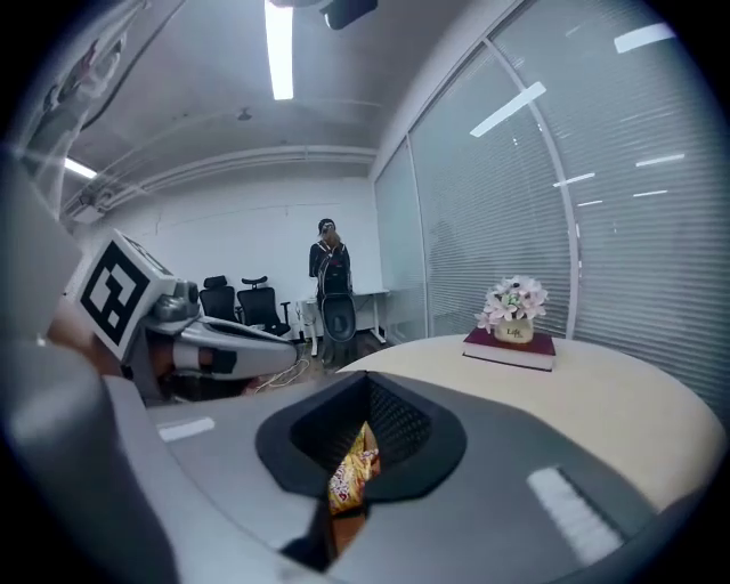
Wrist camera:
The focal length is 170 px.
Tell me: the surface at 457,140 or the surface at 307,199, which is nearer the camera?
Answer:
the surface at 457,140
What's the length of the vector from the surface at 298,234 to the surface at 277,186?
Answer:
0.88 meters
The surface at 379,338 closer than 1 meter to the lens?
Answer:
no
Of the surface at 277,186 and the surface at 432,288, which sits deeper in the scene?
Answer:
the surface at 277,186
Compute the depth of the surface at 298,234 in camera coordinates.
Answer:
2.33 meters
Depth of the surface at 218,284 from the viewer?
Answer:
2.01 meters
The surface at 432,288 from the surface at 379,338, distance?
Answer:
1.28 meters
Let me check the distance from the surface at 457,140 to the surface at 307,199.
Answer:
2.17 meters
